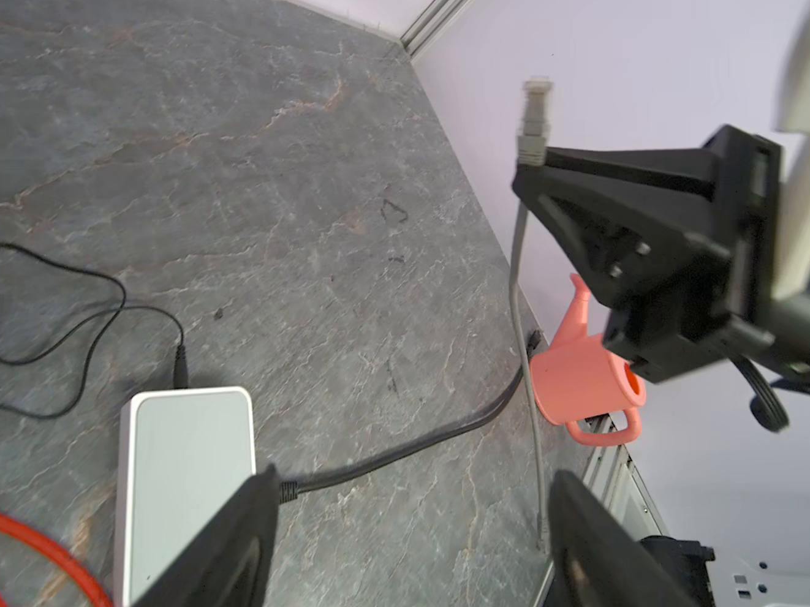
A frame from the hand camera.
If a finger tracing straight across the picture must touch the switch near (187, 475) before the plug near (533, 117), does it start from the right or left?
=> left
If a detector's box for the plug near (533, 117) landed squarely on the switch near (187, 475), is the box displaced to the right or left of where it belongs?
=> left
